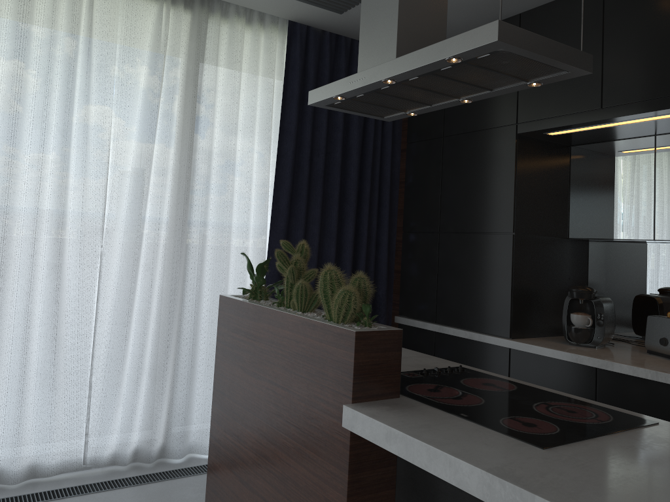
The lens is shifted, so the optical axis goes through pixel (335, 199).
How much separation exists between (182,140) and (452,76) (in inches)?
65.6

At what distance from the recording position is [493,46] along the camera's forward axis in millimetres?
1660

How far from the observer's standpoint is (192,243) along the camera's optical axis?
323 cm

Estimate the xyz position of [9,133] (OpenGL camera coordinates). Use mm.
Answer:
(-1528, 312, -2713)

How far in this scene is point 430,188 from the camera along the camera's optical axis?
12.1 feet

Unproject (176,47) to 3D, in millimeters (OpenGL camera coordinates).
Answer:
(-873, 841, -3194)

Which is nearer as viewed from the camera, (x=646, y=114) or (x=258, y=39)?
(x=646, y=114)

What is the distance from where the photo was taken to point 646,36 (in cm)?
259

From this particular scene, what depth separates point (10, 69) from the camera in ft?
9.02

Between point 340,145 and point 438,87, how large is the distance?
5.22 feet

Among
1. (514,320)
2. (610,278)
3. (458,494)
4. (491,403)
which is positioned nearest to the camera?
(458,494)

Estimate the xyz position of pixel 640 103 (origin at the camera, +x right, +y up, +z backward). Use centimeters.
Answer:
(137, 43, -259)

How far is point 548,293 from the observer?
10.7 ft

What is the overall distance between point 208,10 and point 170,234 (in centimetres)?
129

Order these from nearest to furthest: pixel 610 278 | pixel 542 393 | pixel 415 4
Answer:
pixel 542 393, pixel 415 4, pixel 610 278

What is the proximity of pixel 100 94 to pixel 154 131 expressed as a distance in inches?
12.6

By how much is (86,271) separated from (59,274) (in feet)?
0.44

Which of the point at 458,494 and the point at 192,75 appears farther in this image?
the point at 192,75

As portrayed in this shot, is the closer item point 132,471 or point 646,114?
point 646,114

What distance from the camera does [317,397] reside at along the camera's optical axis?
5.90ft

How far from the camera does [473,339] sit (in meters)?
3.24

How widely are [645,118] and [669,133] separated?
395 millimetres

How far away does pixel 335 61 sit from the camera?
3756 mm
